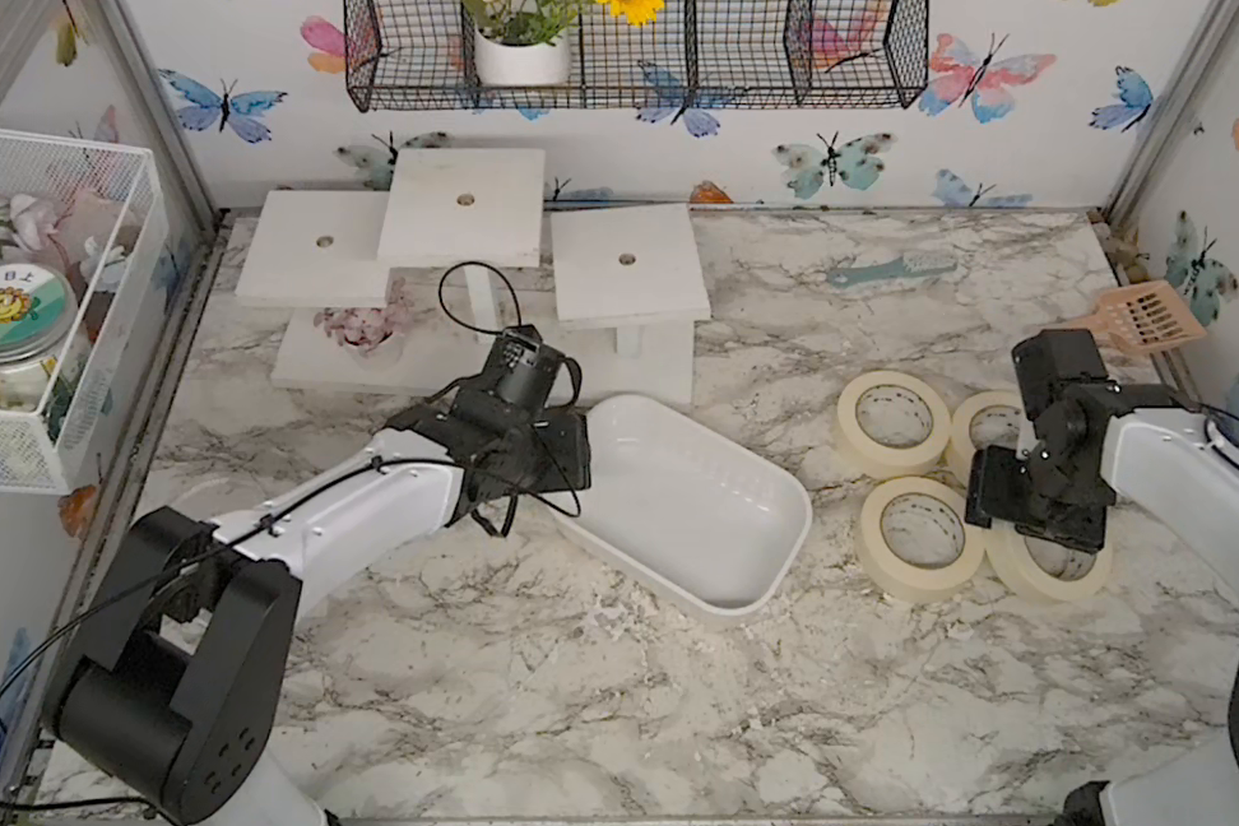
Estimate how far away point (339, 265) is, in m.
0.976
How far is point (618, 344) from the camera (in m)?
1.066
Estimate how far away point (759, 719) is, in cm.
84.6
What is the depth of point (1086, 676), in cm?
86.7
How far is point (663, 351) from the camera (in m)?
1.076
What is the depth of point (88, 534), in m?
1.008
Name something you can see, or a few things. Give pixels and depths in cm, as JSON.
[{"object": "green lid jar", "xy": [4, 326], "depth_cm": 65.4}, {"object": "pink artificial flower", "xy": [360, 326], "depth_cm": 98.8}]
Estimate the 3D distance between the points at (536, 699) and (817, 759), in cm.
24.9
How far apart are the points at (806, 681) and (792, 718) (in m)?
0.035
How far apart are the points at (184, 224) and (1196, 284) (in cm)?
123.5
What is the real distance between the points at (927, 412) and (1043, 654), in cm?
25.5
